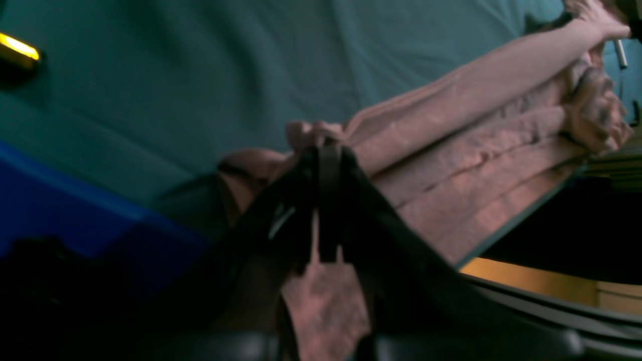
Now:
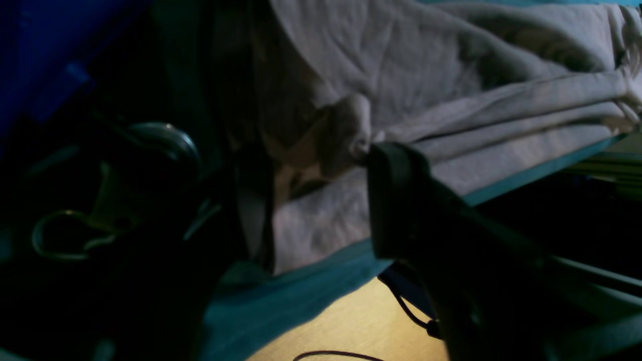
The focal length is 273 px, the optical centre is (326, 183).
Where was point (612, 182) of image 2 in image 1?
[603, 178]
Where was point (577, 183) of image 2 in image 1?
[571, 183]
